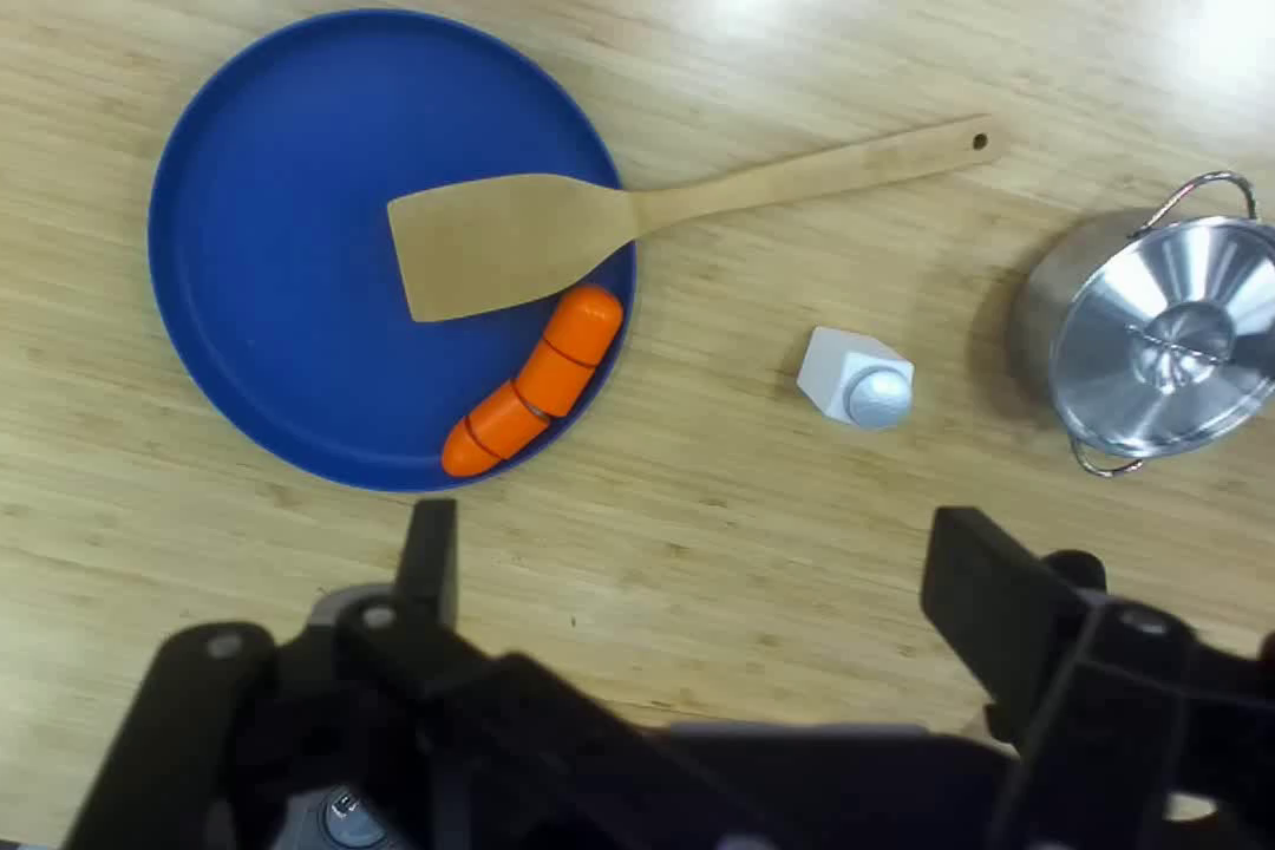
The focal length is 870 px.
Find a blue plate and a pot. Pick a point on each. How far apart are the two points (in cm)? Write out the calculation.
Blue plate: at (289, 273), depth: about 45.7 cm
Pot: at (1151, 335), depth: about 41.2 cm
Gap across the image: about 42.5 cm
Depth gap = 45.7 - 41.2 = 4.5 cm
Total distance = sqrt(gap across the image^2 + depth gap^2) = sqrt(42.5^2 + 4.5^2) = 42.7 cm
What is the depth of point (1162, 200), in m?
0.45
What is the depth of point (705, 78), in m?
0.42
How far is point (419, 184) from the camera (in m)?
0.44
